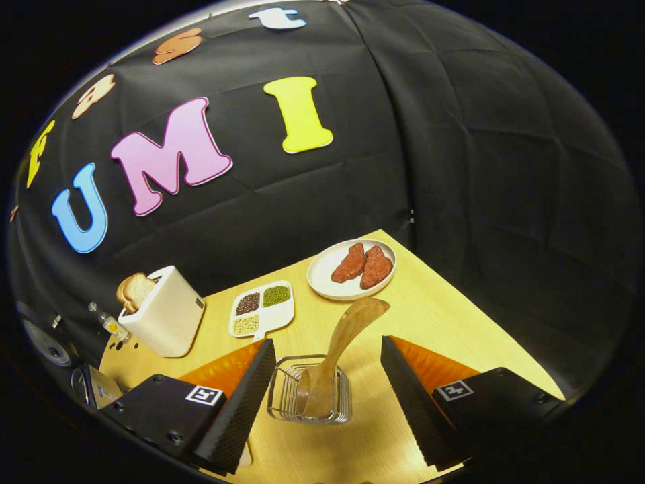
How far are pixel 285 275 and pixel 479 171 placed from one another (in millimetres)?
687

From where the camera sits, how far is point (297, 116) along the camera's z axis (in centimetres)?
56.3

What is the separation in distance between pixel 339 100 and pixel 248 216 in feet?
1.75

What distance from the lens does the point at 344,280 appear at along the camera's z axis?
0.45 metres

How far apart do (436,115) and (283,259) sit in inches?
30.33

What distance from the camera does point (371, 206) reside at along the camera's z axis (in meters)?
0.77

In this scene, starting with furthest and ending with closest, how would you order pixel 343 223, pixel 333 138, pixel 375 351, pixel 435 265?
1. pixel 435 265
2. pixel 343 223
3. pixel 333 138
4. pixel 375 351

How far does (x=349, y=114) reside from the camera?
613 millimetres

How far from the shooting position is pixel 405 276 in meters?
0.41

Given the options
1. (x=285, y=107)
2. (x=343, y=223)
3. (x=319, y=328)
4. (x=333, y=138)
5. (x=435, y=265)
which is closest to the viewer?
(x=319, y=328)

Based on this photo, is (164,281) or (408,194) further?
(408,194)

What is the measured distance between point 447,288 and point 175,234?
0.72m

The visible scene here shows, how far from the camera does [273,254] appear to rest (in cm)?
69.3

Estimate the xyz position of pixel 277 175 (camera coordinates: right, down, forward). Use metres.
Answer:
(-0.134, -0.228, 0.611)

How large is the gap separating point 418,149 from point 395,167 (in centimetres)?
12.3

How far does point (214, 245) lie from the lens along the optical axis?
2.006ft

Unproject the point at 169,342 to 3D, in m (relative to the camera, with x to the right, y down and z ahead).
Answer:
(-0.338, 0.247, 0.336)

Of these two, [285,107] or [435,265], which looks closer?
[285,107]

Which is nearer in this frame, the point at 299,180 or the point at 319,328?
the point at 319,328

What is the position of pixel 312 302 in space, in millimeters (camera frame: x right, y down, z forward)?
(-20, 142, 428)

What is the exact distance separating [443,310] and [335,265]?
0.28 meters

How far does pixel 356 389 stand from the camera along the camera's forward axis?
232mm

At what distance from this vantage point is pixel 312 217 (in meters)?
0.70
